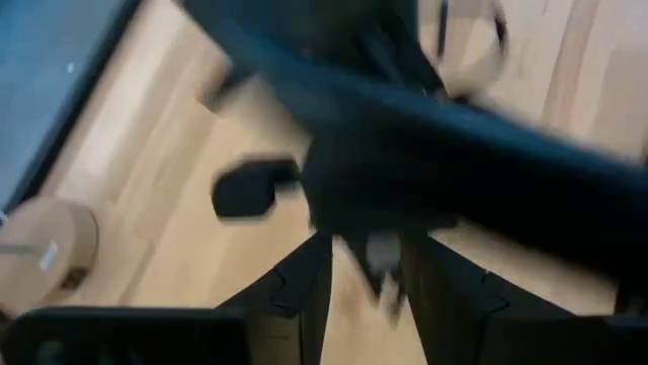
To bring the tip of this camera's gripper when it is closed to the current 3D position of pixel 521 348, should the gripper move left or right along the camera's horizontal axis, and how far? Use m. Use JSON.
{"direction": "right", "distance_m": 0.020}

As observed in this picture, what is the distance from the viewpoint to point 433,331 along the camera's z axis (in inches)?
3.16

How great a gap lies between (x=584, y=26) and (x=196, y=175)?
496 mm

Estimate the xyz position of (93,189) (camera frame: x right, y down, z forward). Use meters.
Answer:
(-0.329, 0.004, 0.458)

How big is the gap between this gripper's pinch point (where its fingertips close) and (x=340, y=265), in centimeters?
25.4

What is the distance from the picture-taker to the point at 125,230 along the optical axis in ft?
1.400

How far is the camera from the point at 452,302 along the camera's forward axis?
0.071 meters

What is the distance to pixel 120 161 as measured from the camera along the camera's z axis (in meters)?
0.462

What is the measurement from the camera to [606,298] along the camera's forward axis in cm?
29.4

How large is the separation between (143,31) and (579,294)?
26.72 inches

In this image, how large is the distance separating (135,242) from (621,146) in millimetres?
561

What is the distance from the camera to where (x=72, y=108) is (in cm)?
50.4

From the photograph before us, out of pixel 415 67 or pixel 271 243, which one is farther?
pixel 271 243

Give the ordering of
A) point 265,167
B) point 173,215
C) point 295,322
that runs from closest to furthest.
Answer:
1. point 295,322
2. point 265,167
3. point 173,215

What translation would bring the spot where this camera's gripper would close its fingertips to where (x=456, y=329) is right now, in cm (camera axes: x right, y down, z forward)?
(1.7, 1.1, -4.1)

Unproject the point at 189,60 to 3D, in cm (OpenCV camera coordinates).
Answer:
(-20.6, -18.9, 49.0)

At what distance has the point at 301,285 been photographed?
0.066 meters

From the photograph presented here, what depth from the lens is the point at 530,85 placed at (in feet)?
1.199

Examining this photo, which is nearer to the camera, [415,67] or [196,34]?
[415,67]

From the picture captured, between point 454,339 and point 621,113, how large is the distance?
1.307ft

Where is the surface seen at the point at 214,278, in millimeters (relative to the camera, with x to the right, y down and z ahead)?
(-132, 107, 381)

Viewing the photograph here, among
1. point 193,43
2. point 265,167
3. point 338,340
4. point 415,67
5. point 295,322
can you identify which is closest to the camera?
point 295,322

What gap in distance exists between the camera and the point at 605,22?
1.203 feet

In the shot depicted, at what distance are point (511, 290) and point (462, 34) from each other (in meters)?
0.416

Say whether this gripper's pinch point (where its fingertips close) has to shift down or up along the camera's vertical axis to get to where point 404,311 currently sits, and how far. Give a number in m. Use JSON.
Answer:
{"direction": "down", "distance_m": 0.106}

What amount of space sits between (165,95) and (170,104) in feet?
0.067

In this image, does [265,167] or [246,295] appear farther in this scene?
[265,167]
